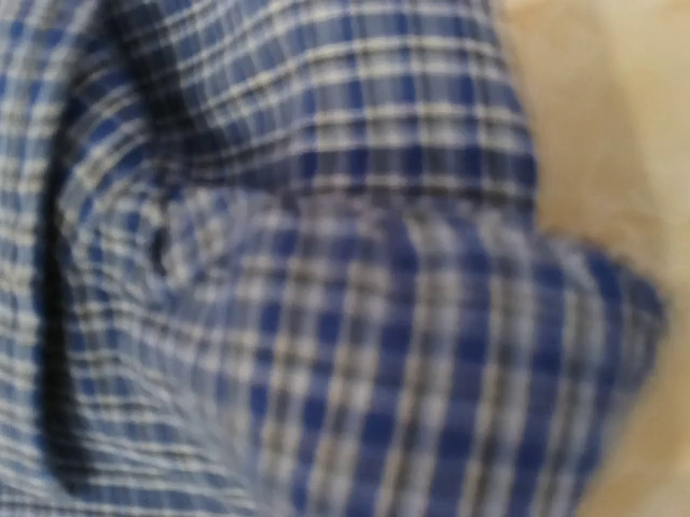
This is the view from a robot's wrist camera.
Give the depth of the spot at (595,500) relative to the camera.
(A) 0.048 meters (B) 0.069 meters (C) 0.100 meters (D) 0.145 meters
D
How far into the scene is the spot at (599,221), counting from the camera?
(A) 0.146 meters (B) 0.236 meters (C) 0.055 meters (D) 0.090 meters
A
How far is the spot at (681,299) from where the picture was taken?
(A) 0.137 meters (B) 0.290 meters (C) 0.064 meters
A
What distance separates the spot at (603,212) from the camera?
(A) 0.038 meters (B) 0.093 meters (C) 0.145 meters (D) 0.059 meters
C
From the spot at (595,500), how far is the spot at (628,443)?
0.020 meters.
If I'm looking through this camera, how far away is the spot at (680,249)?
(A) 0.090 meters (B) 0.137 meters
B
From where this photo was taken, how far away is the spot at (628,443)?
(A) 0.142 meters (B) 0.232 meters
A
